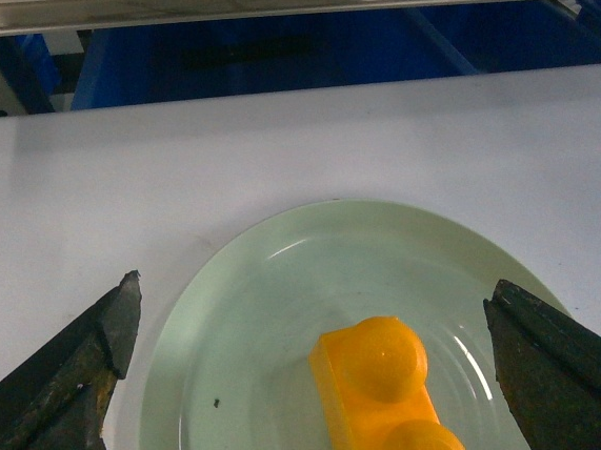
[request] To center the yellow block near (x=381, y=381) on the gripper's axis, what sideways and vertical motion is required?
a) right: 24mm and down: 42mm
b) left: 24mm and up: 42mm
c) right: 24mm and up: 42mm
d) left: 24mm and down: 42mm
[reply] a) right: 24mm and down: 42mm
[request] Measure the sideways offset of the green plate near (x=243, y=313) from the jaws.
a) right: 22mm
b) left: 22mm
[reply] b) left: 22mm
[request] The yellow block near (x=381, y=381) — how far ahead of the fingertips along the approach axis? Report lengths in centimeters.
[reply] 0.9cm
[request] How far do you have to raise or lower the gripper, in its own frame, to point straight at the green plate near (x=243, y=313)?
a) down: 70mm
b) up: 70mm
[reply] a) down: 70mm
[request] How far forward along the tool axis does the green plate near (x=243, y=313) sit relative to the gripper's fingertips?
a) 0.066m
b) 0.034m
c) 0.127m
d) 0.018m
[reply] a) 0.066m
